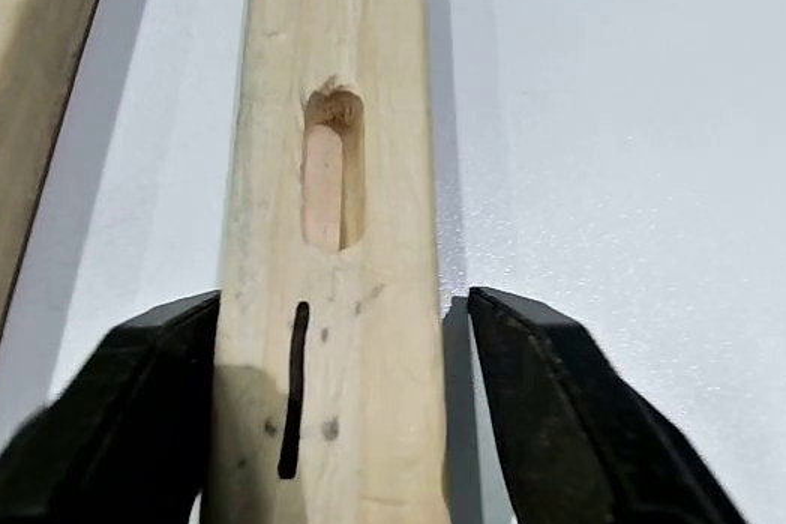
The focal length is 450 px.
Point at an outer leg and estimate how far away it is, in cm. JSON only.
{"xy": [324, 75], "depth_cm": 9.7}
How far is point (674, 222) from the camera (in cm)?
11.4
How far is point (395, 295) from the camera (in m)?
0.08
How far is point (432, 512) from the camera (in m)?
0.07
